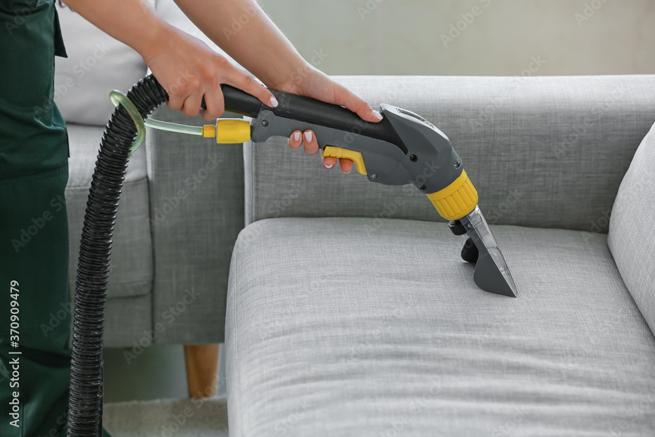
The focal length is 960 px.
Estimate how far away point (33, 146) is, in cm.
132.3
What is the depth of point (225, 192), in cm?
170.3
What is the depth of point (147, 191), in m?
1.671
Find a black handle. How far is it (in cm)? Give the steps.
Location: (310, 113)
Edge pixels: (204, 99), (406, 147)
Apparent size = sqrt((406 - 204)^2 + (147 - 99)^2) = 208 px
Physical size: about 27.4 cm
Distance from the camera = focal length * physical size / apparent size = 960 * 27.4 / 208 = 126.5 cm
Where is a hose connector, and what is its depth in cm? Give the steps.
Location: (228, 131)
Edge pixels: (202, 131), (249, 131)
Apparent size = 249 - 202 = 47 px
Physical size: about 6.2 cm
Distance from the camera = focal length * physical size / apparent size = 960 * 6.2 / 47 = 126.6 cm
